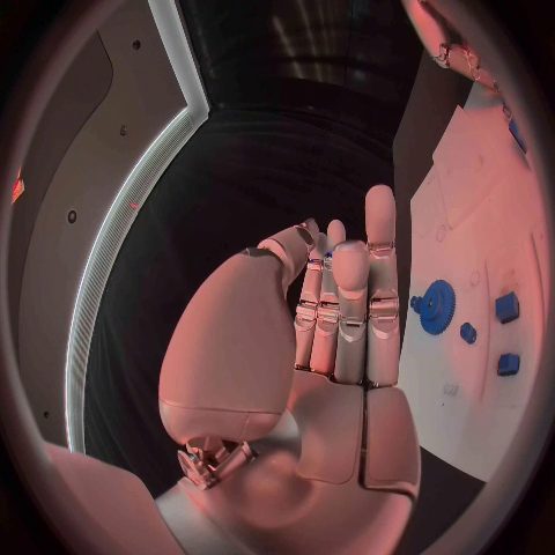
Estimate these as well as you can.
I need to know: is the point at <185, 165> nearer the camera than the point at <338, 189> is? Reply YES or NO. NO.
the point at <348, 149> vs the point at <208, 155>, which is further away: The point at <208, 155>.
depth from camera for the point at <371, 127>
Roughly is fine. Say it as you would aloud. Eight hundred forty-one millimetres.
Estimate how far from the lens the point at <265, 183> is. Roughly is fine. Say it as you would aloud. Seven hundred seventy-two millimetres.
